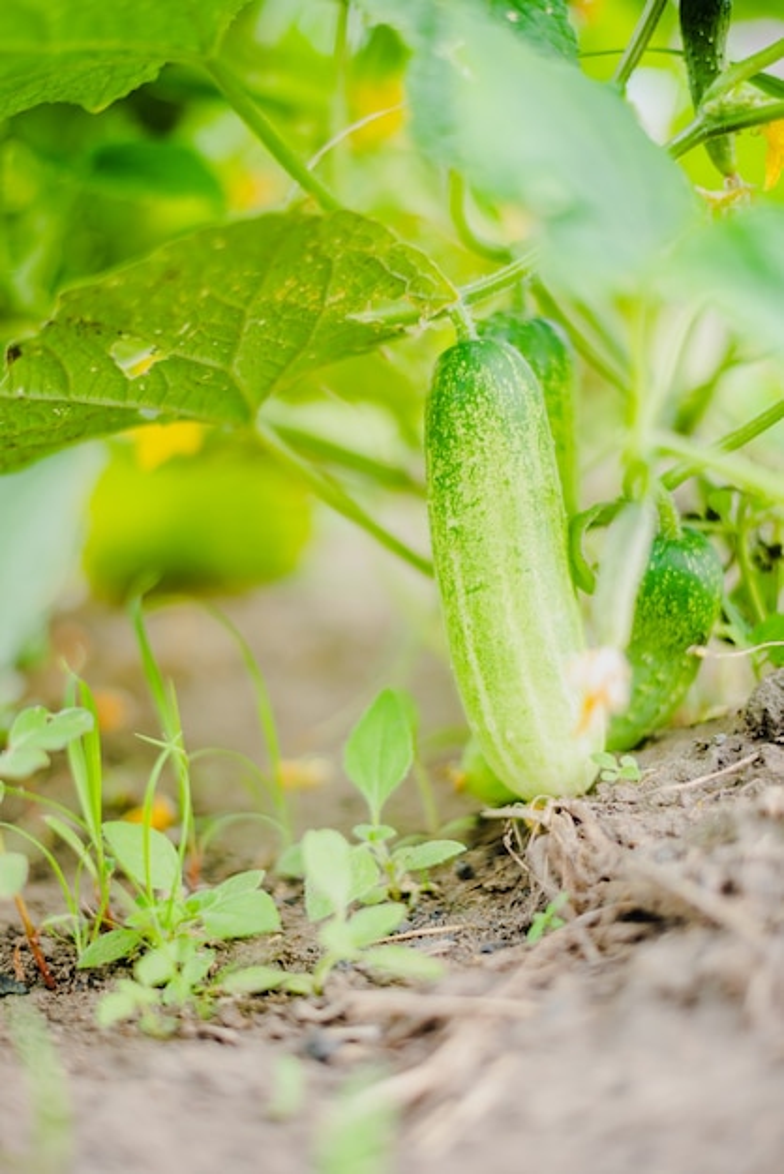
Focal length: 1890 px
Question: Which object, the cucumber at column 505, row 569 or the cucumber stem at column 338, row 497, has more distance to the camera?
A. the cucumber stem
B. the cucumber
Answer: A. the cucumber stem

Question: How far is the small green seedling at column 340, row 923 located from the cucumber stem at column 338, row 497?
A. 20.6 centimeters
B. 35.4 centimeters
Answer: A. 20.6 centimeters

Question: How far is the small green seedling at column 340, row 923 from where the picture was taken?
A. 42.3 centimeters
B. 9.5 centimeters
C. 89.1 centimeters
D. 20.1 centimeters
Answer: A. 42.3 centimeters

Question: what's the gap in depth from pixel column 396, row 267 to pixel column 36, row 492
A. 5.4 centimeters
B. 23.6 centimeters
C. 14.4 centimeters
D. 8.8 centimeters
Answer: B. 23.6 centimeters

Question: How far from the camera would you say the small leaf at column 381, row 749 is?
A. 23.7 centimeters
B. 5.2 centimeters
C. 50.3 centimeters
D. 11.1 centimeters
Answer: C. 50.3 centimeters

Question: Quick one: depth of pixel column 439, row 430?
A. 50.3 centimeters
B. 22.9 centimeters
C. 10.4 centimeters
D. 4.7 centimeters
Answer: A. 50.3 centimeters

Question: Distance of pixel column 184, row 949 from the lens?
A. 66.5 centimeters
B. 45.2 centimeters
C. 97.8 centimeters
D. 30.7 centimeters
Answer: B. 45.2 centimeters

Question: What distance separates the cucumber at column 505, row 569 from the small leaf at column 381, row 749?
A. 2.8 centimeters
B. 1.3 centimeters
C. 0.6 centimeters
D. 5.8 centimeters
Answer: D. 5.8 centimeters

